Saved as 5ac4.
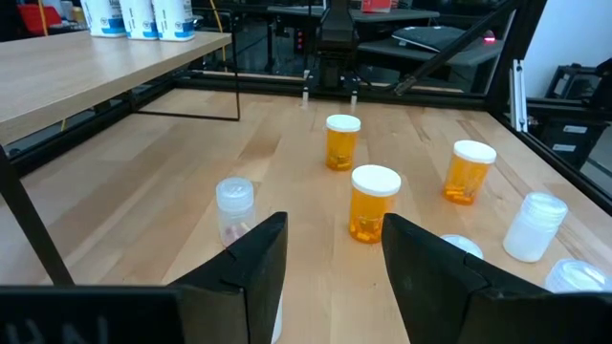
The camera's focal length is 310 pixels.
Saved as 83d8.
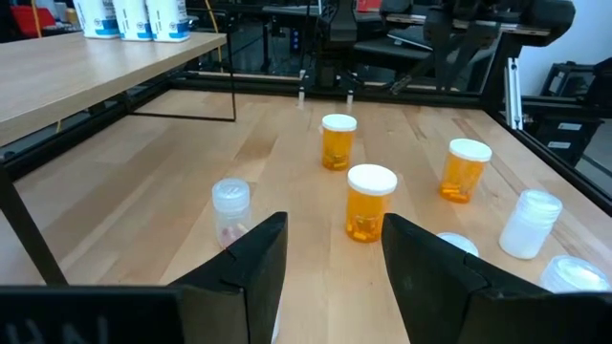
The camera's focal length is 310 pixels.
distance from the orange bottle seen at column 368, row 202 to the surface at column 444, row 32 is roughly 0.213 meters
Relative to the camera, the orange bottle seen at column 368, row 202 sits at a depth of 0.283 meters.
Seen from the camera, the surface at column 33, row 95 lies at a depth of 0.200 meters.
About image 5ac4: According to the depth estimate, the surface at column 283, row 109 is 0.639 meters from the camera.
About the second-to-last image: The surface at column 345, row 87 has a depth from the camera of 0.703 meters.
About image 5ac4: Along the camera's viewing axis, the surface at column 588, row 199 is 0.402 meters out.
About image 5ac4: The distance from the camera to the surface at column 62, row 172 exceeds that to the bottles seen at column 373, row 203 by 0.108 meters.
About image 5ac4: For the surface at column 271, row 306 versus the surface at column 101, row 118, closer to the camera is the surface at column 271, row 306.
